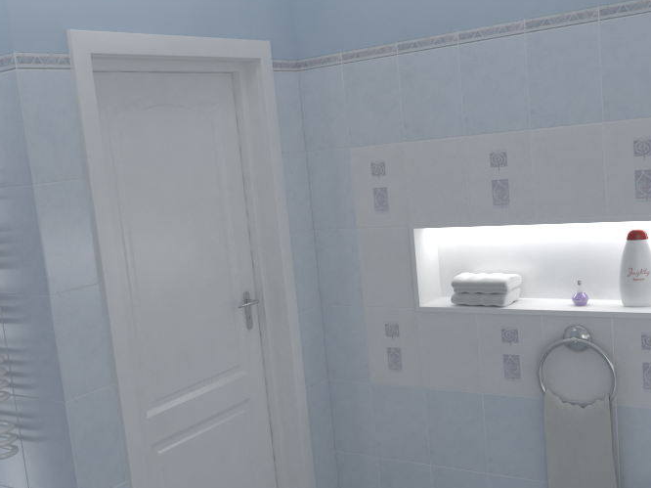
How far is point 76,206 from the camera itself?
265 cm

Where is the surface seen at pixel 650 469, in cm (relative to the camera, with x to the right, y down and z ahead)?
(115, 80, 311)

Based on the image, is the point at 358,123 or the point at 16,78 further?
the point at 358,123

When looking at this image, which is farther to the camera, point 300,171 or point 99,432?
point 300,171

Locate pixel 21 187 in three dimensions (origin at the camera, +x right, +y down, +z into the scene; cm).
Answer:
(-91, -17, 255)

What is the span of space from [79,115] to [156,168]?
0.49 m

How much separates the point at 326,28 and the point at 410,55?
0.39m

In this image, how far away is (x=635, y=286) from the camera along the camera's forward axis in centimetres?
312

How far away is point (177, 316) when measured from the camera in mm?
3186

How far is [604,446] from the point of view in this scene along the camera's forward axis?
3.12 m

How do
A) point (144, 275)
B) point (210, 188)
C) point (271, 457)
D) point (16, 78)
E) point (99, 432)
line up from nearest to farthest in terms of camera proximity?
point (16, 78)
point (99, 432)
point (144, 275)
point (210, 188)
point (271, 457)

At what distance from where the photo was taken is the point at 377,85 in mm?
3474

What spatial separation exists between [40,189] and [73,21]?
1.78 feet

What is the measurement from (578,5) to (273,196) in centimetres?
131

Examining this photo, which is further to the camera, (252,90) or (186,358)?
(252,90)

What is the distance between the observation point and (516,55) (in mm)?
3157

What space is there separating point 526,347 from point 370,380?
0.72 metres

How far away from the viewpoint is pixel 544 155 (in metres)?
3.15

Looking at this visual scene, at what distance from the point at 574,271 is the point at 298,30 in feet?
4.83

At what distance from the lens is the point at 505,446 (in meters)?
3.40

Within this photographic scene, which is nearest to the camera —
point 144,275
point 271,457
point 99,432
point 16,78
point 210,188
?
point 16,78

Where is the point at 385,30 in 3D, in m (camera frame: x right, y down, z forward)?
(0.23, -0.82, 3.42)

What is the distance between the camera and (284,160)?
358cm
